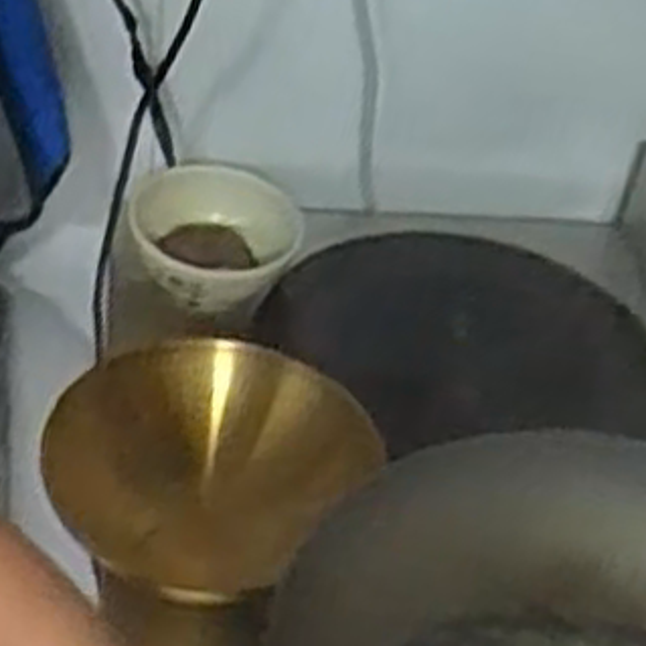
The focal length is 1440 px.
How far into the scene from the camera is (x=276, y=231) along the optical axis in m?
1.06

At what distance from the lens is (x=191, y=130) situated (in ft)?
3.72

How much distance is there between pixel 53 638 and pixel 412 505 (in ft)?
1.50

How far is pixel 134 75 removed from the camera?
3.491 feet

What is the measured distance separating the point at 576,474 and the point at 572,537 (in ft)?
0.11

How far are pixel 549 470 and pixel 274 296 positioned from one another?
28.8 cm

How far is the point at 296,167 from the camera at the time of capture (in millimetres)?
1146

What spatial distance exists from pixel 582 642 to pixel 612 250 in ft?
1.57

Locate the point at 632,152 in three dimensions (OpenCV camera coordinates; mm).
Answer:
(244, -136, 1176)

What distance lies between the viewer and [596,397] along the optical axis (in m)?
1.02

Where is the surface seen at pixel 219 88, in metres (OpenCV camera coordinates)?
(-0.080, -0.182, 1.110)

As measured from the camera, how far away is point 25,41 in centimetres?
101.2

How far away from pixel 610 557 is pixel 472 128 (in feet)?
1.47

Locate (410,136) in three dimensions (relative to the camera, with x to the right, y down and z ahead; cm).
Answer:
(6.9, -14.9, 115.7)

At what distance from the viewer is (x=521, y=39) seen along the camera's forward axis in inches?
43.64

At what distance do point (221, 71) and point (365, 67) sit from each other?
11.0cm

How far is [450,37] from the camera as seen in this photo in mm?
1106

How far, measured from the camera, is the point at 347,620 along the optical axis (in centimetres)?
78.0
